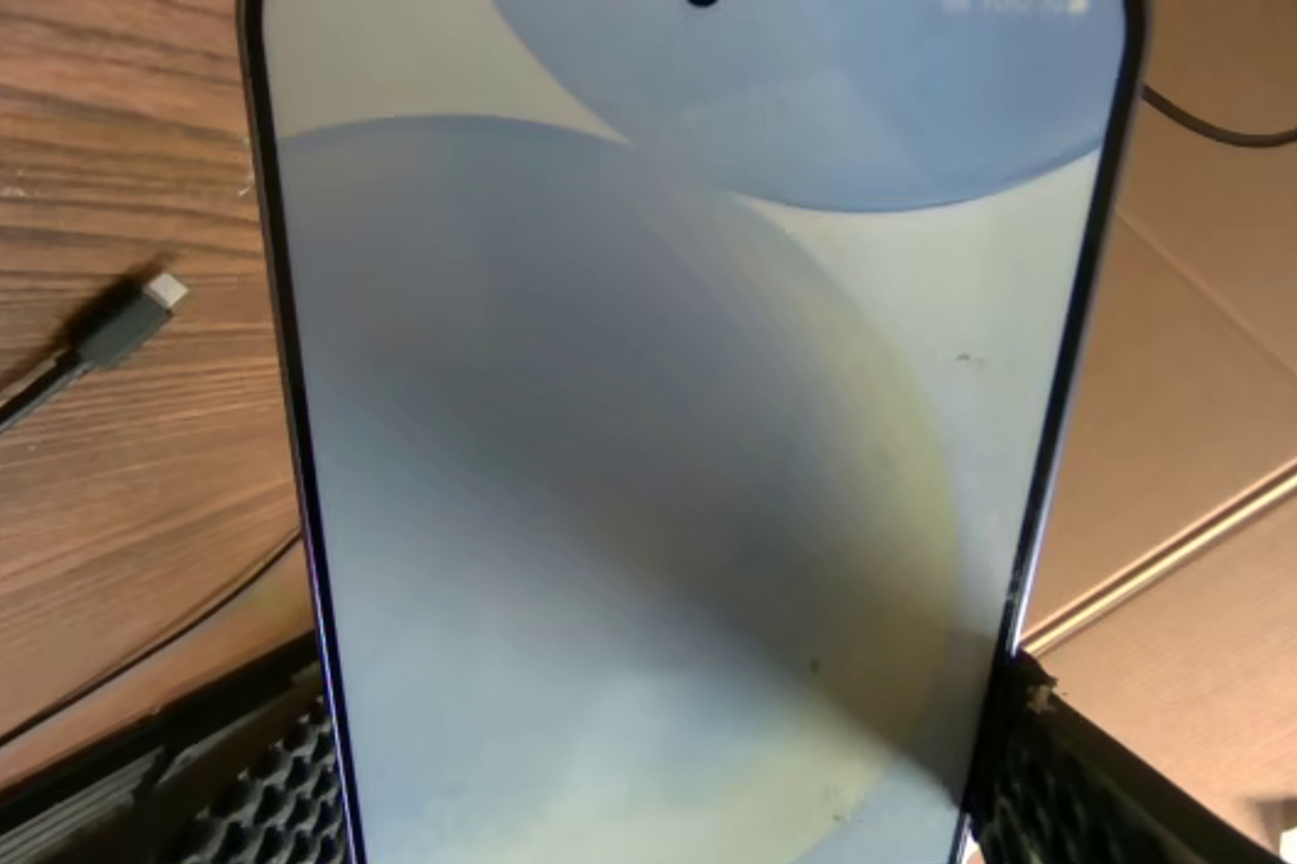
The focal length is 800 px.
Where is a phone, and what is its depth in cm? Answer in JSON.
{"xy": [686, 233], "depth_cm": 6.5}
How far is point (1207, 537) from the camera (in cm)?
75.6
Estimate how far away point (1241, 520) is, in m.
0.741
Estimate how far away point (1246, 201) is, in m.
0.693
